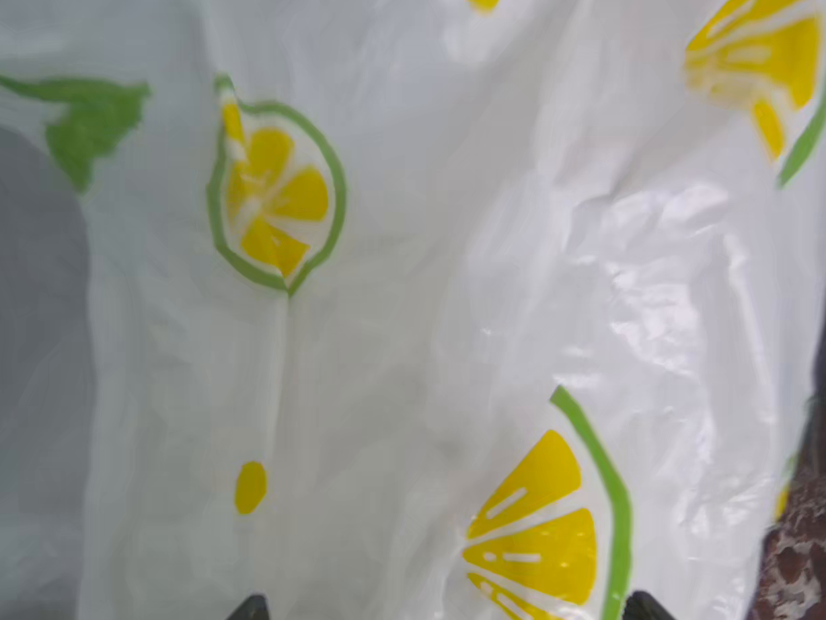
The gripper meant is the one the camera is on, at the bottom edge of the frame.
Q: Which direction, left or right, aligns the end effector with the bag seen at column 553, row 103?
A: It's right for the bag seen at column 553, row 103.
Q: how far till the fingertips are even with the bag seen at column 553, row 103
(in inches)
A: 2.9 inches or so.
